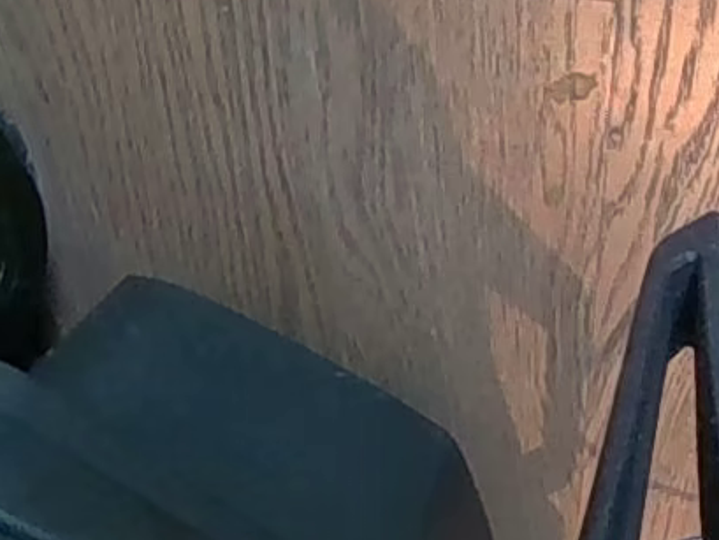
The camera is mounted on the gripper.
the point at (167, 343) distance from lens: 19.6 inches
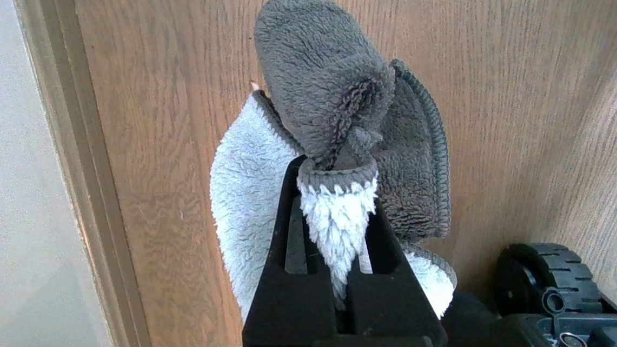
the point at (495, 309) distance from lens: 21.4 inches
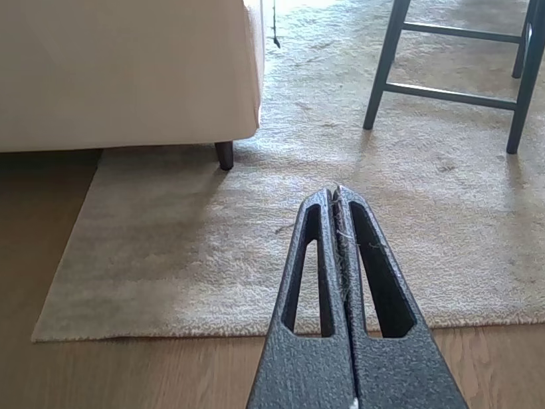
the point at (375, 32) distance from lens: 58.8 inches
